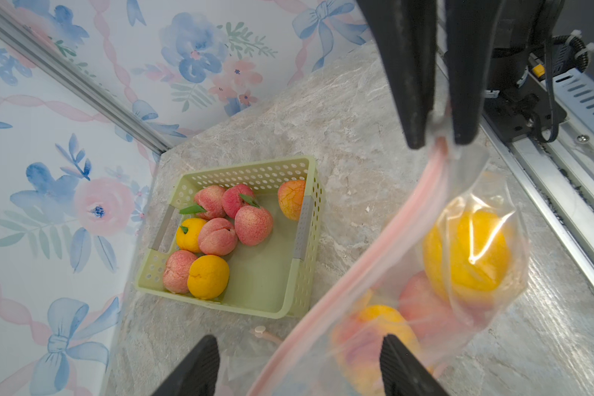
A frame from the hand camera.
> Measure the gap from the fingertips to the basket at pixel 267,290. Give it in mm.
303 millimetres
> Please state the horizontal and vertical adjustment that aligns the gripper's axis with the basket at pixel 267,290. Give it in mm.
51 millimetres to the left and 199 millimetres down
